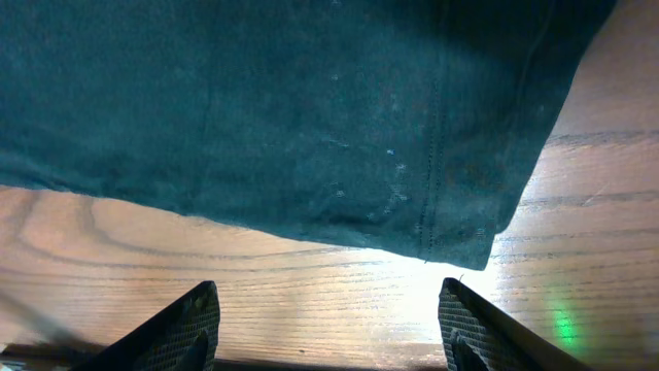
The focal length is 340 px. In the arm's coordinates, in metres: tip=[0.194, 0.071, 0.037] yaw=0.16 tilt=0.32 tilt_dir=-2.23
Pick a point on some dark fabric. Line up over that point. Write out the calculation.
Dark fabric: pixel (333, 122)
Going straight down, the gripper lands at: (355, 202)
Gap right in the picture ≈ -0.010 m
Gap up in the picture ≈ 0.032 m
Picture right, in the arm's axes = (cos(yaw), sin(yaw)) = (cos(0.16), sin(0.16)) = (0.987, 0.159)
Picture up, in the arm's axes = (-sin(yaw), cos(yaw)) = (-0.159, 0.987)
Move = gap right × picture right + gap up × picture up = -0.010 × (0.987, 0.159) + 0.032 × (-0.159, 0.987) = (-0.015, 0.030) m
Target = tip + move = (0.194, 0.071) + (-0.015, 0.030) = (0.179, 0.101) m
Distance to move = √((-0.015)² + 0.030²) = 0.034 m
Lined up before moving (within 0.02 m)? 0.034 ≥ 0.02, so no
